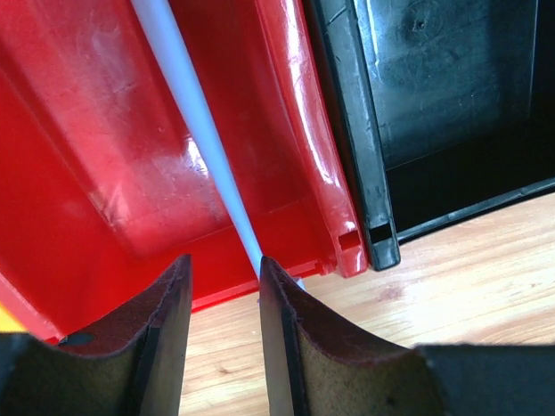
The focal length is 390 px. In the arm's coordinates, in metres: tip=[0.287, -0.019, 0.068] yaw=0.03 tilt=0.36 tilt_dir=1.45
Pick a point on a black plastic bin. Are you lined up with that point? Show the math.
Black plastic bin: at (461, 77)
Spot straight below the gripper: (219, 193)
Gap right in the picture ≈ 0.111 m
Gap up in the picture ≈ 0.059 m
Picture right, in the arm's axes = (cos(yaw), sin(yaw)) = (cos(0.03), sin(0.03)) = (1.000, 0.030)
Picture up, in the arm's axes = (-sin(yaw), cos(yaw)) = (-0.030, 1.000)
Move = gap right × picture right + gap up × picture up = 0.111 × (1.000, 0.030) + 0.059 × (-0.030, 1.000) = (0.109, 0.062) m
New position = tip + move = (0.287, -0.019) + (0.109, 0.062) = (0.396, 0.043) m
Distance to move = √(0.109² + 0.062²) = 0.125 m
Lined up (within 0.02 m)? 0.125 ≥ 0.02, so no
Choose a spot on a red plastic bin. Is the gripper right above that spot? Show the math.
Red plastic bin: at (23, 142)
Spot straight below the gripper: (219, 193)
Gap right in the picture ≈ -0.080 m
Gap up in the picture ≈ 0.037 m
Picture right, in the arm's axes = (cos(yaw), sin(yaw)) = (cos(0.03), sin(0.03)) = (1.000, 0.030)
Picture up, in the arm's axes = (-sin(yaw), cos(yaw)) = (-0.030, 1.000)
Move = gap right × picture right + gap up × picture up = -0.080 × (1.000, 0.030) + 0.037 × (-0.030, 1.000) = (-0.081, 0.035) m
New position = tip + move = (0.287, -0.019) + (-0.081, 0.035) = (0.206, 0.016) m
Distance to move = √((-0.081)² + 0.035²) = 0.088 m
Lined up (within 0.02 m)? 0.088 ≥ 0.02, so no
